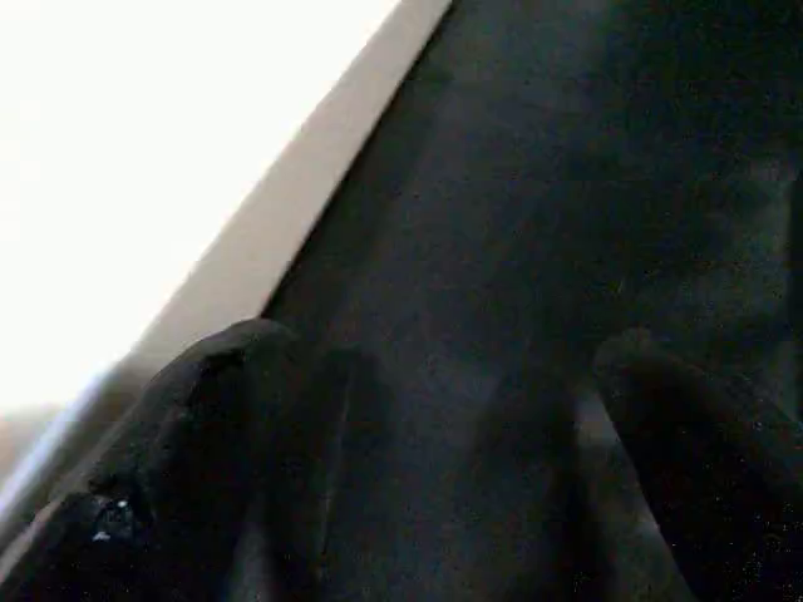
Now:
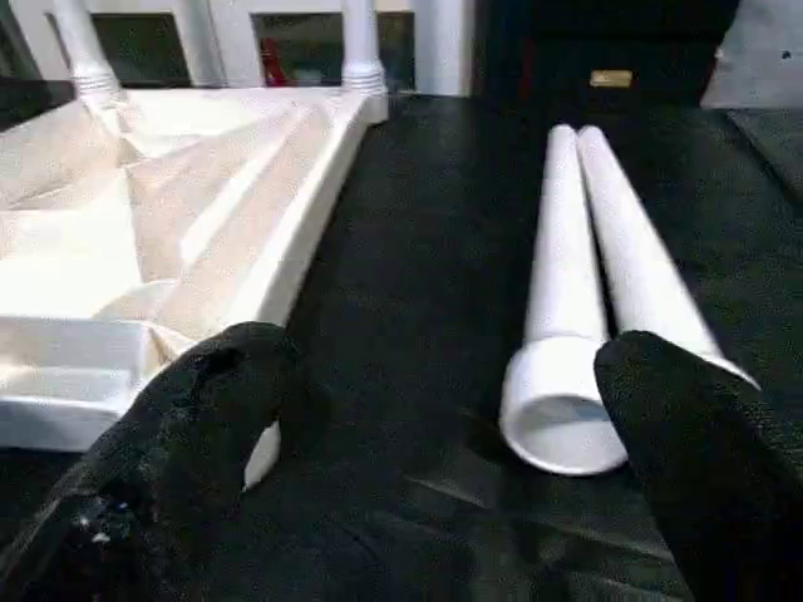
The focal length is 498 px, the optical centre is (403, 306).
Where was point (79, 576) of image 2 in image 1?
on the gripper
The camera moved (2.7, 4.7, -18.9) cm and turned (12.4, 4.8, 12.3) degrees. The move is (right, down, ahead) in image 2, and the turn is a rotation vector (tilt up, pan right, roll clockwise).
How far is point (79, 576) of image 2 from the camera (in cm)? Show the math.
Match in image 1: it moves with the camera, so can't triangulate
Estimated depth ≈ 5.1 cm
